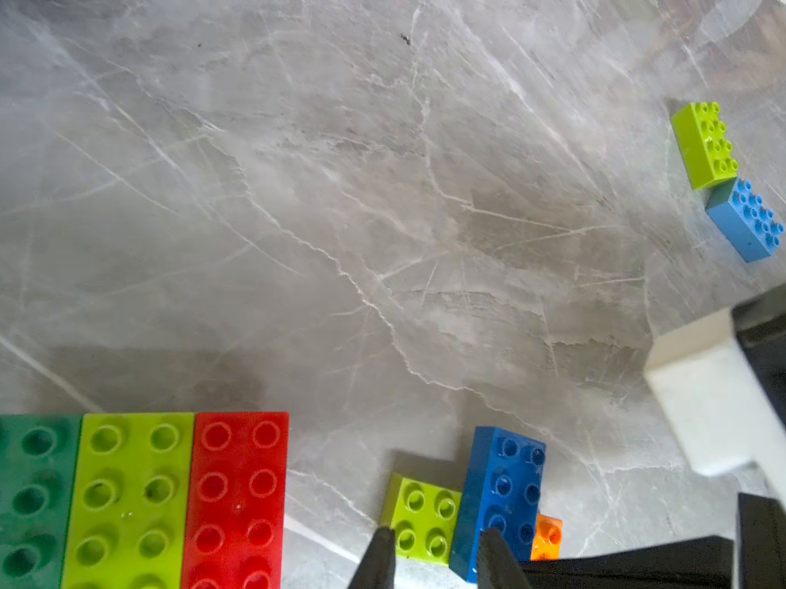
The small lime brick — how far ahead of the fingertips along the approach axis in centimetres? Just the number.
6.1
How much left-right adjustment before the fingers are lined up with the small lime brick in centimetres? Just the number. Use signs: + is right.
-0.6
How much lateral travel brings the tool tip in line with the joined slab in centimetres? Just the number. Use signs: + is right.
-10.0
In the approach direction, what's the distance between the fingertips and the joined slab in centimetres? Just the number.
2.2
